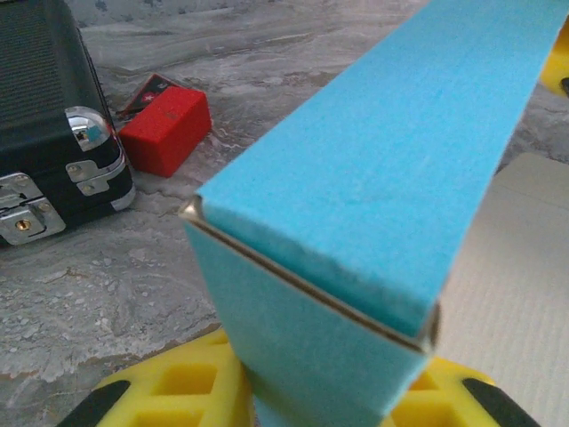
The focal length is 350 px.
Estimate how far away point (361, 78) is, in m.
0.067
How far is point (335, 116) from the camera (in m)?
0.060
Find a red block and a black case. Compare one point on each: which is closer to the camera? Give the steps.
Red block: at (158, 140), depth ≈ 20.8 cm
Black case: at (66, 178), depth ≈ 16.9 cm
Compare the depths: 16.9 < 20.8
Closer: black case
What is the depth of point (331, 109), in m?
0.061
